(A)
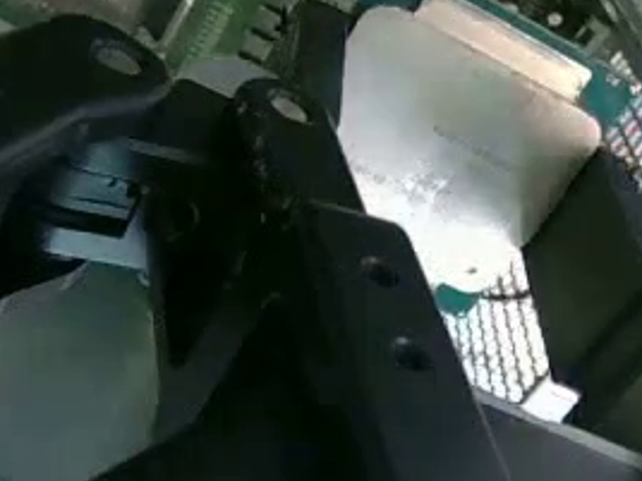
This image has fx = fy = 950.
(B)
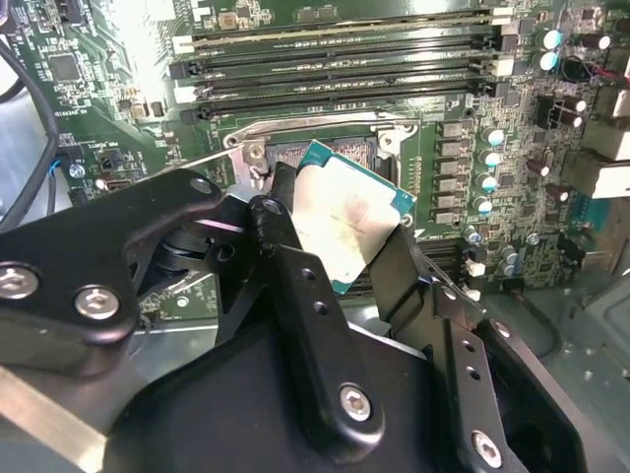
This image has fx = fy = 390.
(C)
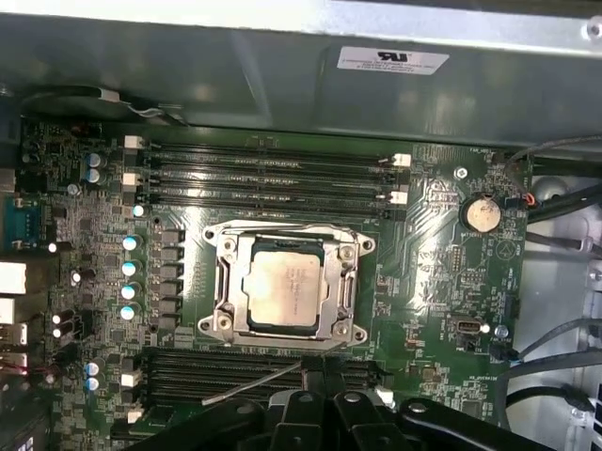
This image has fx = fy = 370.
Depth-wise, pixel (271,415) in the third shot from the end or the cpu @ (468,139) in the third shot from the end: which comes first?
Pixel (271,415) in the third shot from the end.
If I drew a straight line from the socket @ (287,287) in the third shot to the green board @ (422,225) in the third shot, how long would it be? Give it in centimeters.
9.0 cm.
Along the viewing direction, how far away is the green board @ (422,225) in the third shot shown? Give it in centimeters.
22.6 cm.
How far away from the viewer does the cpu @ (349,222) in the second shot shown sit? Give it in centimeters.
14.5 cm.
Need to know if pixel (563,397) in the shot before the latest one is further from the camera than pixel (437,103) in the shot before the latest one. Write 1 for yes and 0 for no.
0
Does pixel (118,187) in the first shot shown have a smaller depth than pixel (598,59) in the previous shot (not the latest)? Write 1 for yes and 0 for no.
1
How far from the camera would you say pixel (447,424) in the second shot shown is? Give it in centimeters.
7.1 cm.
